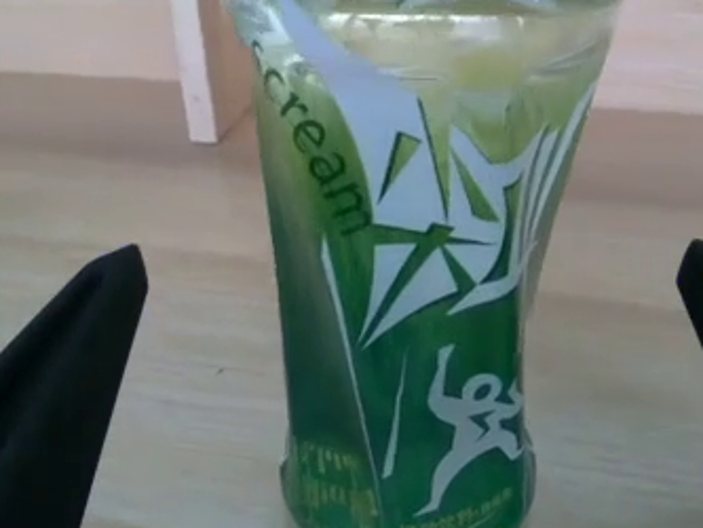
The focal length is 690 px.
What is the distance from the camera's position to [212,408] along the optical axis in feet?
0.829

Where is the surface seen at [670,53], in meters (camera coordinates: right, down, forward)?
(0.197, -0.130, 0.427)

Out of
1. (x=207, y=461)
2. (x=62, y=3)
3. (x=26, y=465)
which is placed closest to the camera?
(x=26, y=465)

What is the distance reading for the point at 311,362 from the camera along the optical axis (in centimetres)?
13.7

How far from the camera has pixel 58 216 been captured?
0.376 m

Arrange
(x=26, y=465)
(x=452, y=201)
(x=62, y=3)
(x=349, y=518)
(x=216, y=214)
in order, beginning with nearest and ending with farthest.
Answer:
(x=26, y=465)
(x=452, y=201)
(x=349, y=518)
(x=216, y=214)
(x=62, y=3)

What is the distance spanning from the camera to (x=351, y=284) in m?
0.117

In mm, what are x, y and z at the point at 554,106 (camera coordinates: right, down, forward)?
(29, -22, 98)

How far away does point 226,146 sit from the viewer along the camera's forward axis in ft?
1.431

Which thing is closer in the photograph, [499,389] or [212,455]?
[499,389]

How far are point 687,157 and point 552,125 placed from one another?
33.0cm

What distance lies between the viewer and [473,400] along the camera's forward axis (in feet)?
0.437

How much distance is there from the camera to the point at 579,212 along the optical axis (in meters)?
0.348

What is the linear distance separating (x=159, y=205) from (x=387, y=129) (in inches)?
11.95

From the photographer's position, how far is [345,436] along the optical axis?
144mm

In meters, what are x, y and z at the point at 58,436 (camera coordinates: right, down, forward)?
(-0.036, 0.021, 0.084)

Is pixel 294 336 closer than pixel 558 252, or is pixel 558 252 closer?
pixel 294 336

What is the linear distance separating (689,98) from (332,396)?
394mm

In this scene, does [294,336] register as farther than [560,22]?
Yes

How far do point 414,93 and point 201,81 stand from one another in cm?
36.2

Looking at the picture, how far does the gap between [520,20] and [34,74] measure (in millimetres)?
568

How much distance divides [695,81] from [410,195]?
401 millimetres

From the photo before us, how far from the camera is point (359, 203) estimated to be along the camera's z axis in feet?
0.347
